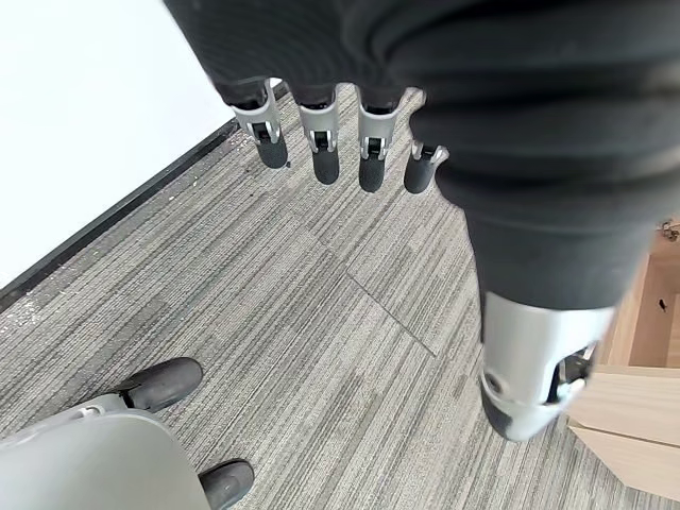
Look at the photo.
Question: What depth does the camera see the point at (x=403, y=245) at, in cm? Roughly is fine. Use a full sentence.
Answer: In this image, the depth of the point at (x=403, y=245) is roughly 82cm.

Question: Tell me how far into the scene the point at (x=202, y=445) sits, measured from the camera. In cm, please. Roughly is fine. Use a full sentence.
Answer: Seen from the camera, the point at (x=202, y=445) lies at a depth of 56cm.

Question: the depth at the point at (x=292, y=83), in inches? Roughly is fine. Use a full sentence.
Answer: Measured from the camera, the point at (x=292, y=83) is 3in away.

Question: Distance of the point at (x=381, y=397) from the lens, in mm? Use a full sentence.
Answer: The point at (x=381, y=397) sits 709mm from the camera.

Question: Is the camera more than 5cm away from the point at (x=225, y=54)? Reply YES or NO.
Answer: YES

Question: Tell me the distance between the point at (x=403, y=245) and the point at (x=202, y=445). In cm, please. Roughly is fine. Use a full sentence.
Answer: The actual distance between the point at (x=403, y=245) and the point at (x=202, y=445) is close to 58cm.

